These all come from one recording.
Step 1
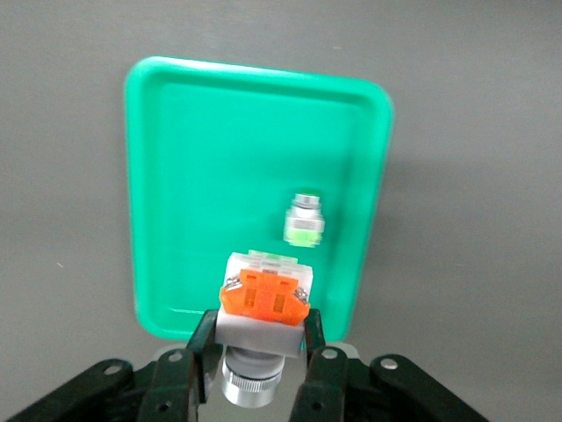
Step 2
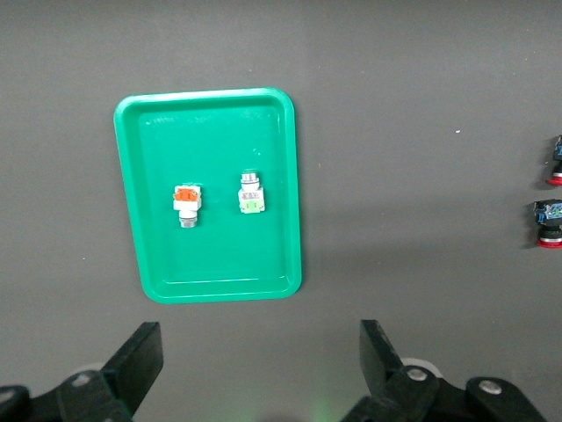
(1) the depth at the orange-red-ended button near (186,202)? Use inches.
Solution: 20.6 inches
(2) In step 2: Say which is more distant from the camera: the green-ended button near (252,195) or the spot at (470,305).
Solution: The spot at (470,305)
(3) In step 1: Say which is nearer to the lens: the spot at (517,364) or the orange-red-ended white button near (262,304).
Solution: The orange-red-ended white button near (262,304)
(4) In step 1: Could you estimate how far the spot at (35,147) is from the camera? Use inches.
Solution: 14.6 inches
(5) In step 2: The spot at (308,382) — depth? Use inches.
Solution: 25.3 inches
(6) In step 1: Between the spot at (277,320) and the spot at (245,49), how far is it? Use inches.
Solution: 11.4 inches
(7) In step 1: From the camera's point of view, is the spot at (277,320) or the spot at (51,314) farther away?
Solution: The spot at (51,314)
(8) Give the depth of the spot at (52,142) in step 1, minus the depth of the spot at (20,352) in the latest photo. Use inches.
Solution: -9.9 inches
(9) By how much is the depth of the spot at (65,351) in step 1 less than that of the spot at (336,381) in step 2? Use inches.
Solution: 6.6 inches
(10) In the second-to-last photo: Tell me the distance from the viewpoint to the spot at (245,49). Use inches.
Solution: 13.4 inches
